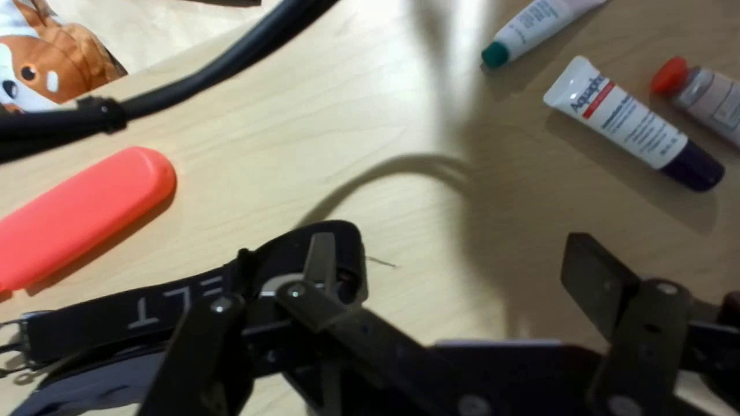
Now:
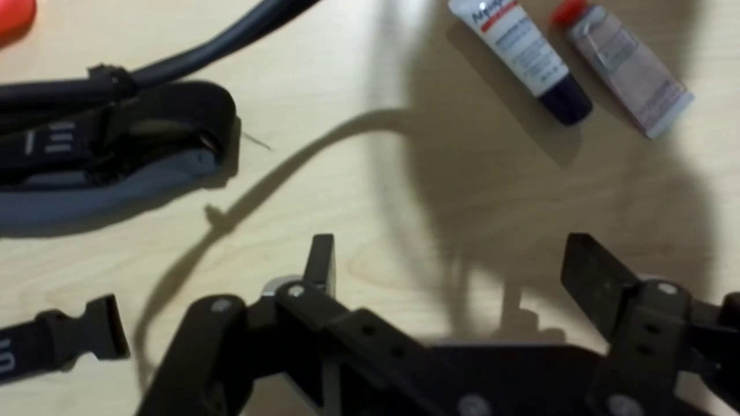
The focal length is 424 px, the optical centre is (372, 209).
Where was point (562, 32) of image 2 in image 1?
[666, 100]
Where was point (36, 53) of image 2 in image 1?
[181, 220]
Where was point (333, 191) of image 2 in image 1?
[463, 297]
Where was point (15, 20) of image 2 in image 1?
[162, 195]
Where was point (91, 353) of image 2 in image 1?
out of view
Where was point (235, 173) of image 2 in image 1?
[367, 296]
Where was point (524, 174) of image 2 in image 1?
[662, 247]
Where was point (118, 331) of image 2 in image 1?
out of view
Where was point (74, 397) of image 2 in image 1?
out of view
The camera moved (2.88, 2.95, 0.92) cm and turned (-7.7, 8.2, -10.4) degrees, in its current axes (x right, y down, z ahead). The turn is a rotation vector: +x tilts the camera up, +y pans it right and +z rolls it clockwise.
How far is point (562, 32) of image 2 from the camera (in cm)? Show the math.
Match in image 1: (666, 100)
Lens distortion: small
With the camera's turn undone = (666, 100) rotated by (7.7, -8.2, 10.4) degrees = (610, 97)
Disparity in y = 97 - 32 = 65 px
Pixels from centre = 97 - 209 = -112 px
Depth = (focal length × move down - pixels from centre × move ahead) / disparity = (424 × 2.95 - (-112) × 0.92) / 65 = (1250.8 - (-103.04)) / 65 = 1353.84 / 65 = 20.8 cm
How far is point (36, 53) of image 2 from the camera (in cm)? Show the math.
Match in image 1: (181, 220)
Lens distortion: small
With the camera's turn undone = (181, 220) rotated by (7.7, -8.2, 10.4) degrees = (107, 118)
Disparity in x = 107 - 36 = 71 px
Pixels from centre = 107 - 372 = -265 px
Depth = (focal length × move right - pixels from centre × move ahead) / disparity = (424 × 2.88 - (-265) × 0.92) / 71 = (1221.12 - (-243.8)) / 71 = 1464.92 / 71 = 20.6 cm
